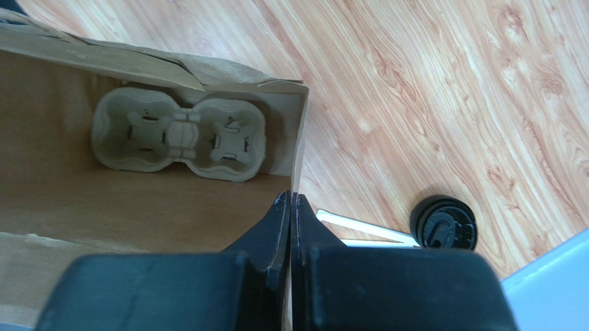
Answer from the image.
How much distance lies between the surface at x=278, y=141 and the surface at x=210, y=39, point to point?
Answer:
I get 170 millimeters.
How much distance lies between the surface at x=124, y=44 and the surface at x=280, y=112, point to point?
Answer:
I get 229 millimeters.
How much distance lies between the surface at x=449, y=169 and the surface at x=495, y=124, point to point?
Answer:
I get 96 millimeters.
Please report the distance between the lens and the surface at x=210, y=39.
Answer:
411 millimeters, roughly.
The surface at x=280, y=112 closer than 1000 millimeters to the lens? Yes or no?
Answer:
yes
